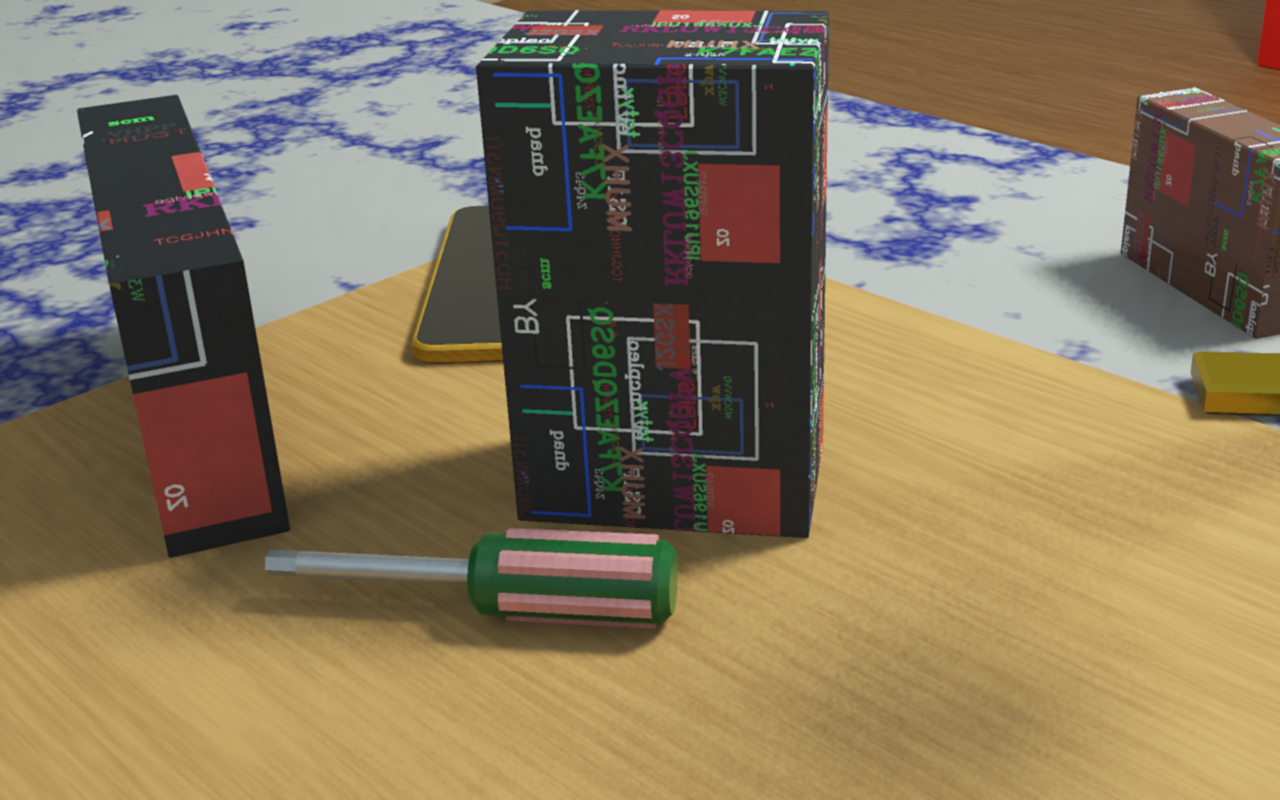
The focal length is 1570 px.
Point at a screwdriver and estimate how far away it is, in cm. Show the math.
Position in the image: (527, 575)
Edges: (265, 561), (677, 582)
Span in the image = sqrt((677 - 265)^2 + (582 - 561)^2) = 413 px
Actual span ≈ 12.5 cm
Distance = focal length * actual span / span in the image = 1570 * 12.5 / 413 = 47.5 cm
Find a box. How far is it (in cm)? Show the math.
Position in the image: (184, 327)
Edges: (120, 334), (251, 305)
Span in the image = sqrt((251 - 120)^2 + (334 - 305)^2) = 134 px
Actual span ≈ 3.9 cm
Distance = focal length * actual span / span in the image = 1570 * 3.9 / 134 = 45.7 cm
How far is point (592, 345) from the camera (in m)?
0.478
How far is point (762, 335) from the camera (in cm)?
46.6
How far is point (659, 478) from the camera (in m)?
0.496
